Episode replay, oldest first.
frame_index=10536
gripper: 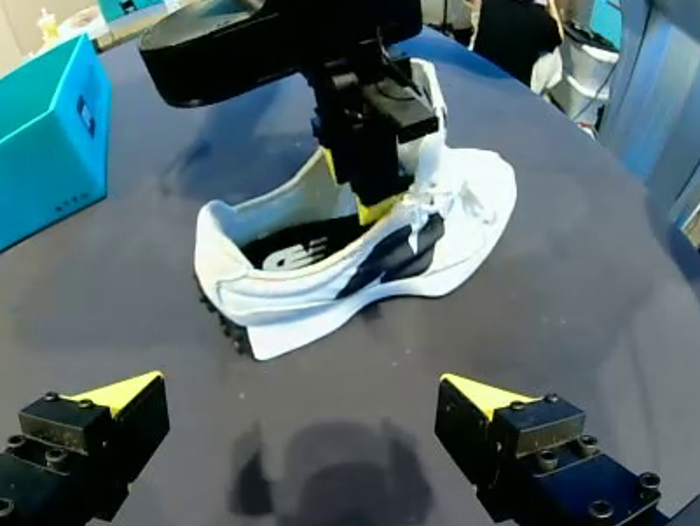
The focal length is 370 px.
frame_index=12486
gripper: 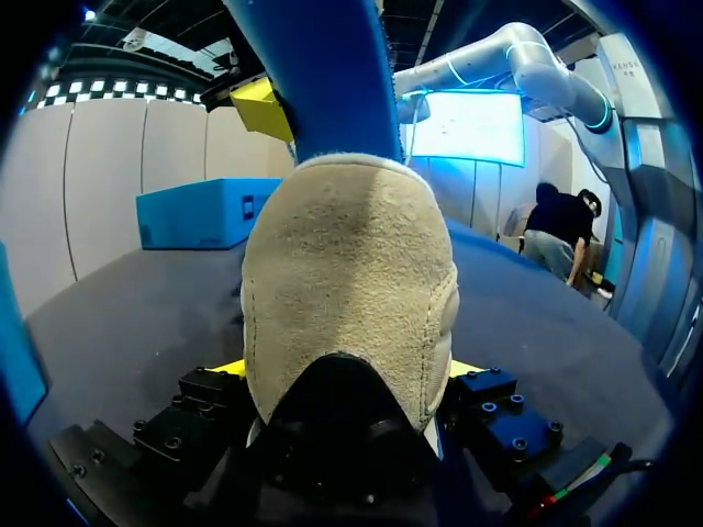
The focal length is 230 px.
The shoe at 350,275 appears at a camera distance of 6.7 centimetres.
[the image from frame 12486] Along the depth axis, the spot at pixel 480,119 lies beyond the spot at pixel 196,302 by 112.8 centimetres.
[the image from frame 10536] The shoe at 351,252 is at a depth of 22.7 centimetres.
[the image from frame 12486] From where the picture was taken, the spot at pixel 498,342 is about 16.8 centimetres away.
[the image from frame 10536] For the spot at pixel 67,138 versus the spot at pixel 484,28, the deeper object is the spot at pixel 484,28.
